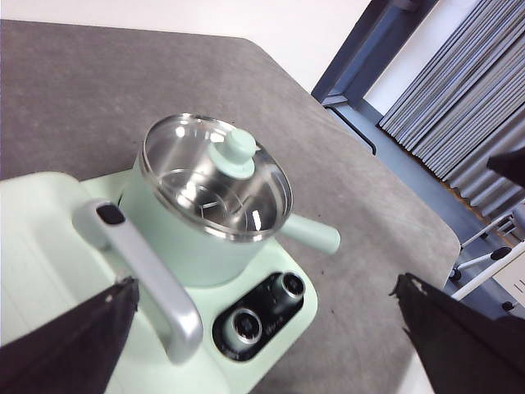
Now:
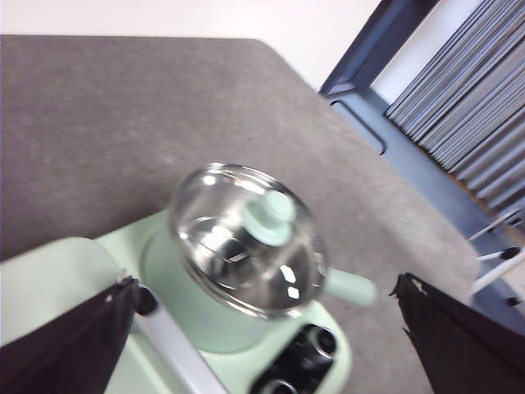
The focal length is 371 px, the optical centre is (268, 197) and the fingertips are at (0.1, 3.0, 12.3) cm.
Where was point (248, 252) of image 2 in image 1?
[219, 199]
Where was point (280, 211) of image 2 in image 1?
[243, 144]
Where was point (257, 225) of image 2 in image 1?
[223, 160]
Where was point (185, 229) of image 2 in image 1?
[160, 176]
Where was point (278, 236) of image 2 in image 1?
[243, 171]
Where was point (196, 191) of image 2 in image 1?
[169, 141]
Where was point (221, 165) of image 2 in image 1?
[191, 115]
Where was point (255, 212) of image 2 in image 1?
[221, 148]
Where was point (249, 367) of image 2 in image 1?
[219, 300]
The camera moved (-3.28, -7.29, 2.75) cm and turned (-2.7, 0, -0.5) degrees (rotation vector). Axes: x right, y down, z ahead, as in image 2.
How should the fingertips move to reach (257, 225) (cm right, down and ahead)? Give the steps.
Match in image 1: (223, 160)
Lens distortion: small
Corrected for the turn = (223, 160) rotated by (2.7, 0, 0.5) degrees = (223, 142)
Shift in y = 142 - 225 = -83 px
Pixels from centre = 142 - 197 = -55 px
Depth = (focal length * move down - pixels from centre * move ahead) / shift = (371 * (-7.29) - (-55) * 2.75) / (-83) = (-2704.59 - (-151.25)) / (-83) = -2553.34 / (-83) = 30.8 cm
Right of the camera = (x - centre x) * depth / focal length = (257 - 268) * 30.8 / 371 = -0.9 cm
Down from the camera = (y - centre y) * depth / focal length = (225 - 197) * 30.8 / 371 = 2.3 cm
From the fingertips = (right, down, depth) - fingertips = (-0.9, 2.3, 30.8) - (0.1, 3.0, 12.3) = (-1.0, -0.7, 18.5) cm
Between the fingers? no
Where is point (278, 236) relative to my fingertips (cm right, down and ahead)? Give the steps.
Match in image 1: (243, 171)
Lens distortion: small
Corrected for the turn = (243, 171) rotated by (2.7, 0, 0.5) degrees = (243, 153)
Shift in y = 153 - 236 = -83 px
Pixels from centre = 153 - 197 = -44 px
Depth = (focal length * move down - pixels from centre * move ahead) / shift = (371 * (-7.29) - (-44) * 2.75) / (-83) = (-2704.59 - (-121)) / (-83) = -2583.59 / (-83) = 31.1 cm
Right of the camera = (x - centre x) * depth / focal length = (278 - 268) * 31.1 / 371 = 0.8 cm
Down from the camera = (y - centre y) * depth / focal length = (236 - 197) * 31.1 / 371 = 3.3 cm
From the fingertips = (right, down, depth) - fingertips = (0.8, 3.3, 31.1) - (0.1, 3.0, 12.3) = (0.7, 0.3, 18.8) cm
Between the fingers? no
